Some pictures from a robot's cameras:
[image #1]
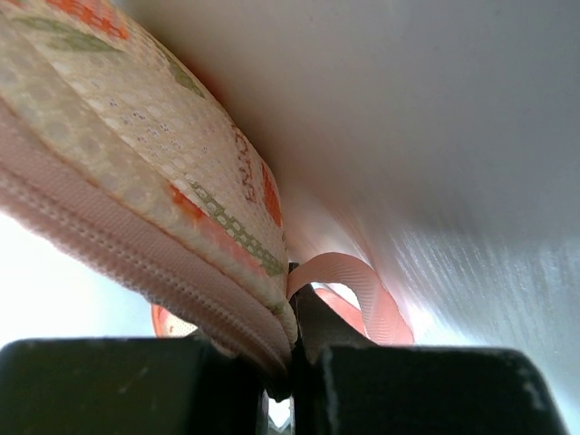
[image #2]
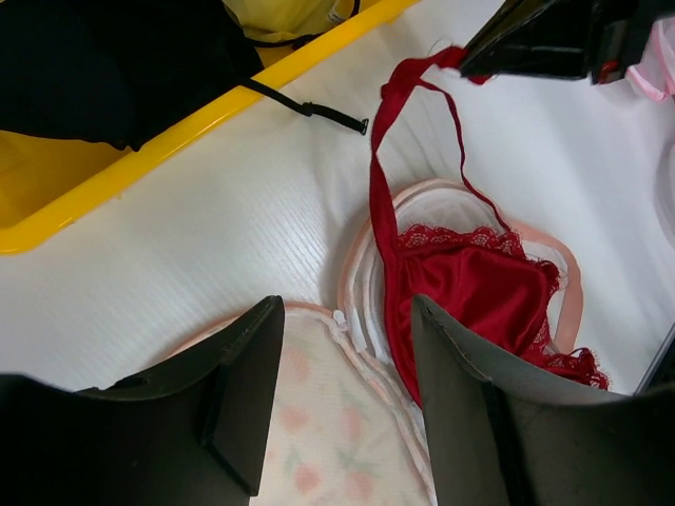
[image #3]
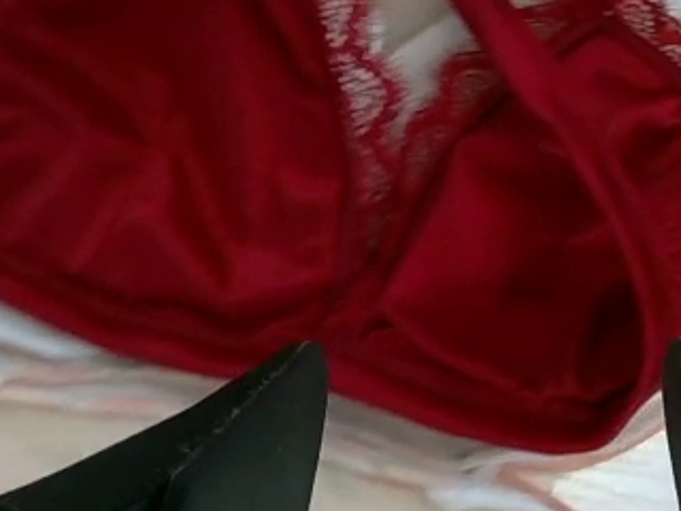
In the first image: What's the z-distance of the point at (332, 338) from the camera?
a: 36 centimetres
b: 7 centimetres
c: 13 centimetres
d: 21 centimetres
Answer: b
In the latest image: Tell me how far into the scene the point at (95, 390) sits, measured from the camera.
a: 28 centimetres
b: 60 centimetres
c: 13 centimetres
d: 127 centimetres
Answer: a
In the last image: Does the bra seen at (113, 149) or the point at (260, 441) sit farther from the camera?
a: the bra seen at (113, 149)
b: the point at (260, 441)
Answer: a
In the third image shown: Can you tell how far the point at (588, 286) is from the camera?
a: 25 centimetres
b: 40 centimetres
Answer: a
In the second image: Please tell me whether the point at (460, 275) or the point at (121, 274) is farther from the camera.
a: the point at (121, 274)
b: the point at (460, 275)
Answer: b
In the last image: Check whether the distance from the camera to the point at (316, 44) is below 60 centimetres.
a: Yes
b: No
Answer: a
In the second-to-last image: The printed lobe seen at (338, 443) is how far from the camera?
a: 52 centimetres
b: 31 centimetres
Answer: b
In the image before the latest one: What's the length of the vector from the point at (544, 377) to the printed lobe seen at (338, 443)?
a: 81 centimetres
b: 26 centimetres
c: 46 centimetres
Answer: b
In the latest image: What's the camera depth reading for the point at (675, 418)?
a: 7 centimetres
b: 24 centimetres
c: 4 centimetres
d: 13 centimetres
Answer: d
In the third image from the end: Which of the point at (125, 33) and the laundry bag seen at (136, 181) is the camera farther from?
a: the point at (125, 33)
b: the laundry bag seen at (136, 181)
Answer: a
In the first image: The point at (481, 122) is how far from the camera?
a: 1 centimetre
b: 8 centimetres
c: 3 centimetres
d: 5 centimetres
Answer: d
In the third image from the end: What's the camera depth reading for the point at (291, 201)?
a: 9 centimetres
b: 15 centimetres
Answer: b
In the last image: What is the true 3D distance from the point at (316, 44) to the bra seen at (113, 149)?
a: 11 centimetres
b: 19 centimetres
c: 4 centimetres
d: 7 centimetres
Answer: d
